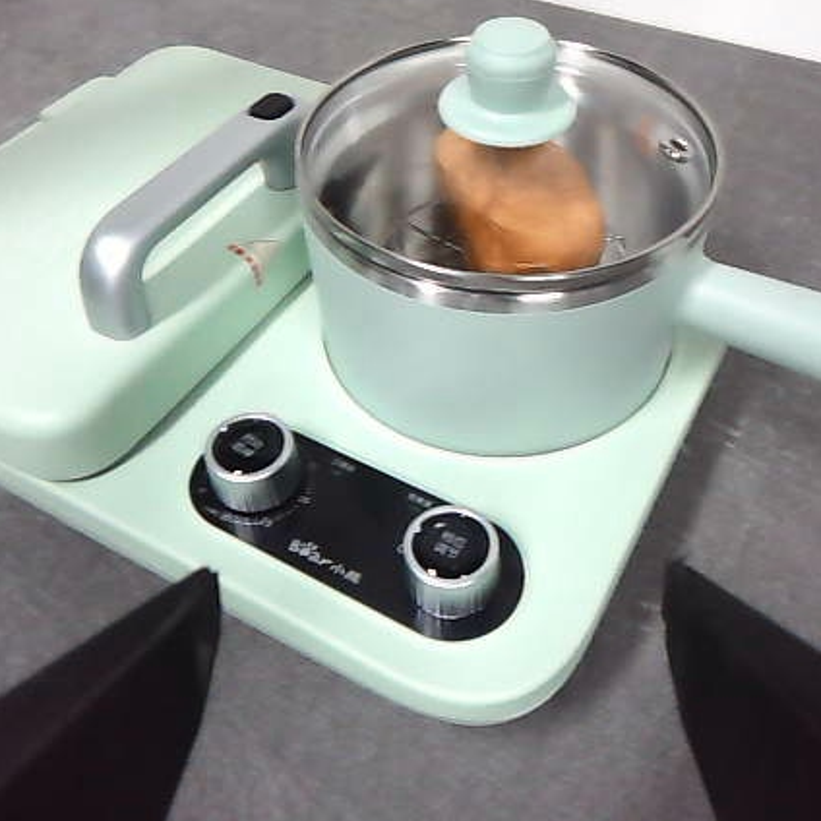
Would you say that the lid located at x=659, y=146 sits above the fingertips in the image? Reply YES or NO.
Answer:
YES.
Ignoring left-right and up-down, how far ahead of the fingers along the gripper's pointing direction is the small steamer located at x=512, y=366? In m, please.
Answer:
0.185 metres.
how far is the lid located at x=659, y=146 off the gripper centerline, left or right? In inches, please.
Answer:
3.3 inches to the right, roughly.
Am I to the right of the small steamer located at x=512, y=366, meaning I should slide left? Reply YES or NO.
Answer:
NO
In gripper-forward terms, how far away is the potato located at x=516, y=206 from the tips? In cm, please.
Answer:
21.9 centimetres from the fingertips.
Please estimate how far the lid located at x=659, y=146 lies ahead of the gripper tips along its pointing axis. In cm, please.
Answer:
Estimated 24.0 centimetres.
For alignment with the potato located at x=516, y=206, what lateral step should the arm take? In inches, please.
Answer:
Roughly 1.1 inches to the right for the potato located at x=516, y=206.
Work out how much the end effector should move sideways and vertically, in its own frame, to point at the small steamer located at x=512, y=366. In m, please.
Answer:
The alignment correction needed for the small steamer located at x=512, y=366 in the gripper's frame is 0.025 metres to the right and 0.033 metres down.
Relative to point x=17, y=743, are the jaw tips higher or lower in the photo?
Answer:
The jaw tips are higher in the photo.
